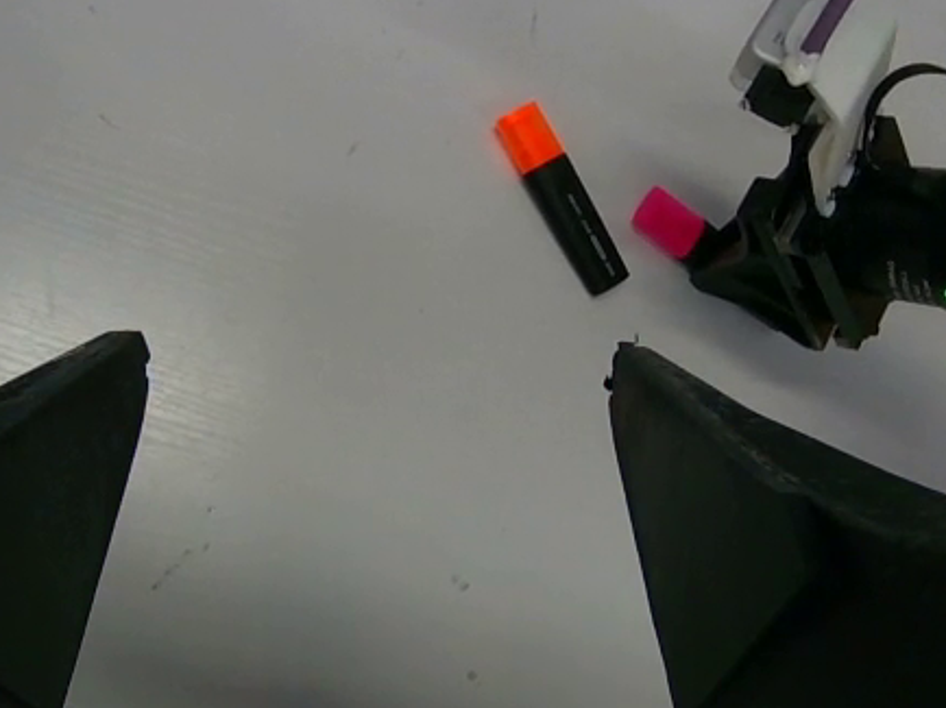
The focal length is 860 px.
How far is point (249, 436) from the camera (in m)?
0.377
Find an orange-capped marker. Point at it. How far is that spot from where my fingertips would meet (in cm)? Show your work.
Where the fingertips would meet: at (372, 358), depth ≈ 14.9 cm
Orange-capped marker: at (530, 144), depth ≈ 43.5 cm
Forward = object depth − fingertip depth = 43.5 − 14.9 = 28.6 cm
Right of the fingertips ≈ 6.8 cm
Down from the fingertips ≈ -7.6 cm
Total distance = √(forward² + right² + down²) = √(28.6² + 6.8² + (-7.6)²) = 30.4 cm
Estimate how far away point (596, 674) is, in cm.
39.6
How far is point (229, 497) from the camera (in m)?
0.368
